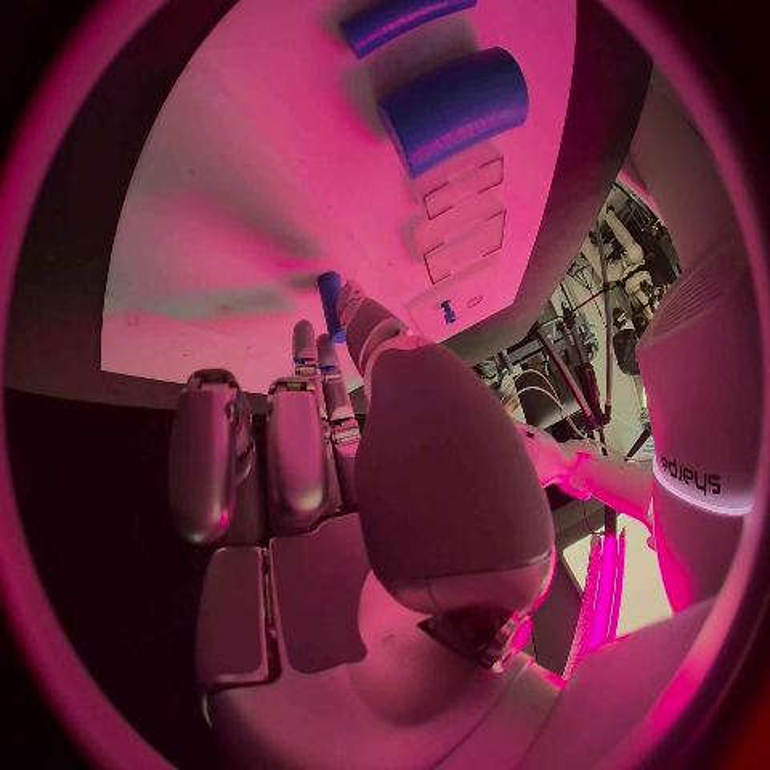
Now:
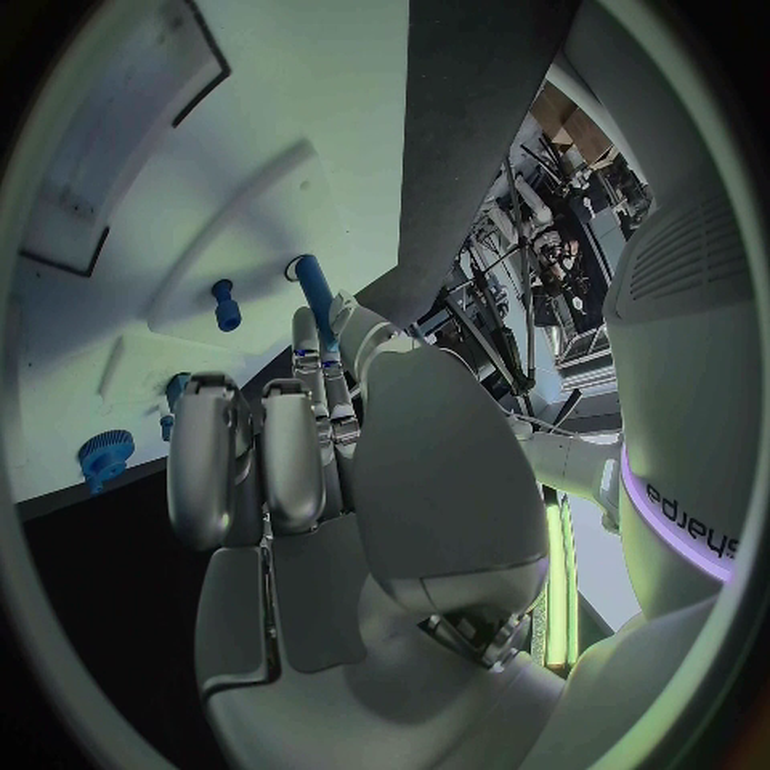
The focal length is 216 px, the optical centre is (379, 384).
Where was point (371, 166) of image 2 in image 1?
[516, 260]
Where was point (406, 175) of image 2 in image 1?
[529, 261]
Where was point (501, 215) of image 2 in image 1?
[593, 250]
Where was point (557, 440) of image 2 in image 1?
[618, 462]
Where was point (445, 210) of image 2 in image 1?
[546, 274]
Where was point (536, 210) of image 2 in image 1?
[627, 248]
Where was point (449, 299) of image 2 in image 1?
[541, 332]
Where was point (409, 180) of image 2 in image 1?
[530, 263]
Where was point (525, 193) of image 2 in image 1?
[616, 229]
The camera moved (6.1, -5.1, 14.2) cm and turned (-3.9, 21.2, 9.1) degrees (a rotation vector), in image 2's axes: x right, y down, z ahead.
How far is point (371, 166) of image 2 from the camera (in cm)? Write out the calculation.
Same point in image 1: (516, 260)
Lens distortion: too large to triangulate
Estimated depth ≈ 9.9 cm
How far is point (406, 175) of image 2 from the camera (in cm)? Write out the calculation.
Same point in image 1: (529, 261)
Lens distortion: too large to triangulate
Estimated depth ≈ 12.2 cm
